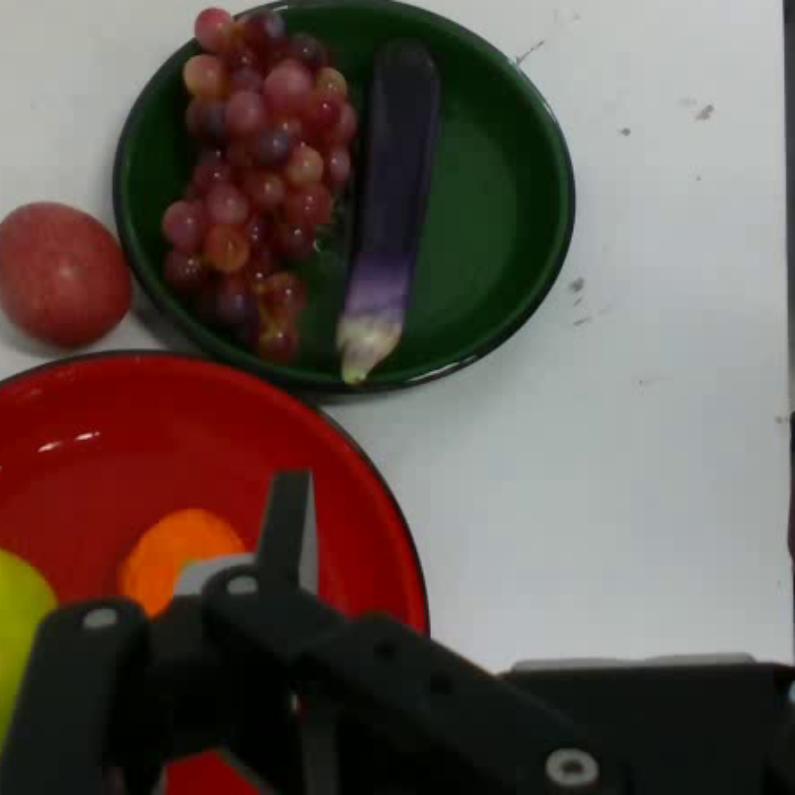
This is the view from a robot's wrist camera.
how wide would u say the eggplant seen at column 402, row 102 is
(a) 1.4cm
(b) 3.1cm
(b)

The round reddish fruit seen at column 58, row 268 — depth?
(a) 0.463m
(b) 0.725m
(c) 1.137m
(a)

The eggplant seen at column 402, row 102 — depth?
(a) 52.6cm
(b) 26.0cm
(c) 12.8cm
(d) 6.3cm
(a)

